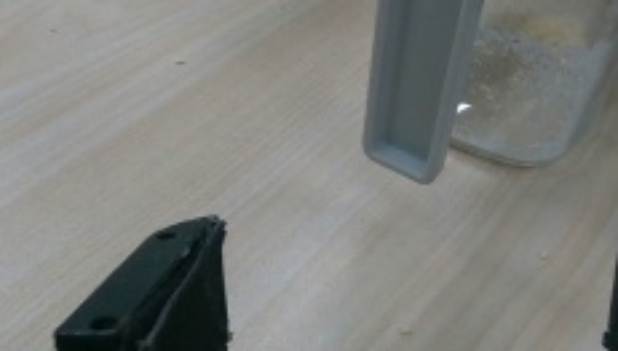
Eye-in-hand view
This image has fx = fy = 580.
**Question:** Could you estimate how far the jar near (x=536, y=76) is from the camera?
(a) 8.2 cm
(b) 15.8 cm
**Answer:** (b)

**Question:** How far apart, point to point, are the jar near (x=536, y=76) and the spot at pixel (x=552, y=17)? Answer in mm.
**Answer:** 19 mm.

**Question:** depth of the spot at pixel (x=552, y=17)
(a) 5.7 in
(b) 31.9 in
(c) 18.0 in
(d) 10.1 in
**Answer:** (a)

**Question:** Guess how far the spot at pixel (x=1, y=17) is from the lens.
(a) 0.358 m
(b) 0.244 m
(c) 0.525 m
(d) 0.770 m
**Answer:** (b)

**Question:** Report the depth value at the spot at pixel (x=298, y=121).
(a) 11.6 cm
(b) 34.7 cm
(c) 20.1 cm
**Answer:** (c)

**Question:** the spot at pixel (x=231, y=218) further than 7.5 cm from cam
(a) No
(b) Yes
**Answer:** (b)

